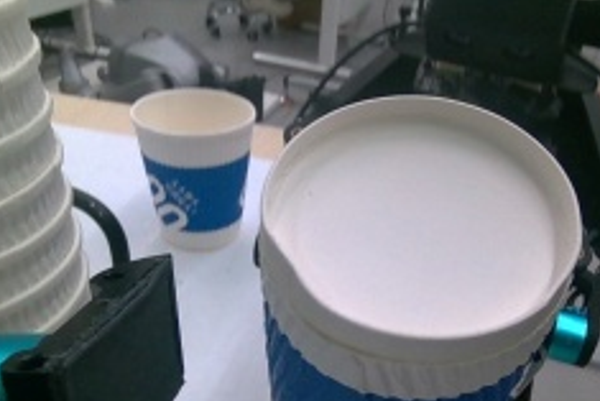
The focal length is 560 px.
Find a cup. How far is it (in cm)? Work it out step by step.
Position in the image: (192, 121)
Endpoints: (192, 88), (192, 249)
Size in the image = 249 - 88 = 161 px
Physical size ≈ 11.3 cm
Depth = focal length · physical size / size in the image = 560 · 11.3 / 161 = 39.3 cm
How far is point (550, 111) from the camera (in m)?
0.179
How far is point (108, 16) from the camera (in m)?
3.059
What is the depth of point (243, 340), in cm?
32.7
